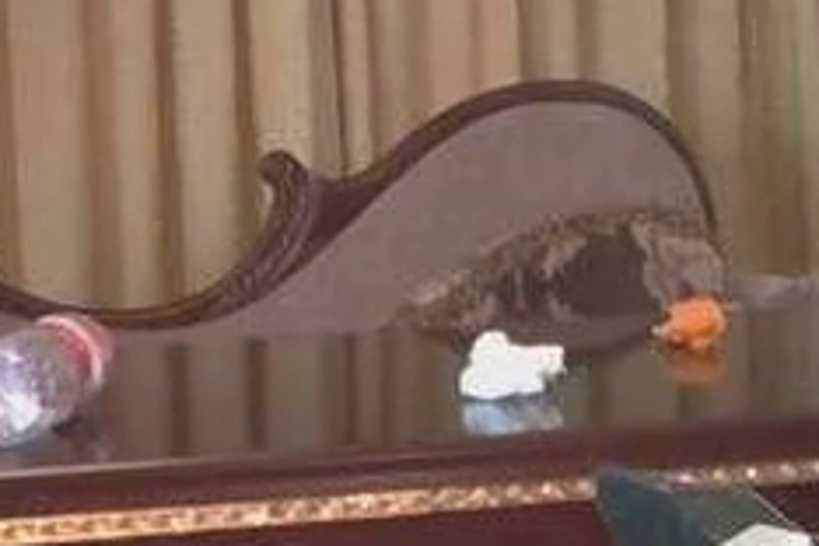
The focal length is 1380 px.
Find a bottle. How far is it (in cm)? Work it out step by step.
Position in the image: (29, 379)
Endpoints: (12, 331), (59, 424)
Size in the image = √((59 - 12)² + (424 - 331)²) = 104 px
Actual size ≈ 6.6 cm
Distance from the camera = focal length × actual size / size in the image = 1380 × 6.6 / 104 = 87.6 cm
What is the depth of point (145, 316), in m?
2.37
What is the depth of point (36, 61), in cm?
289.1
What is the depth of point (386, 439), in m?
0.82
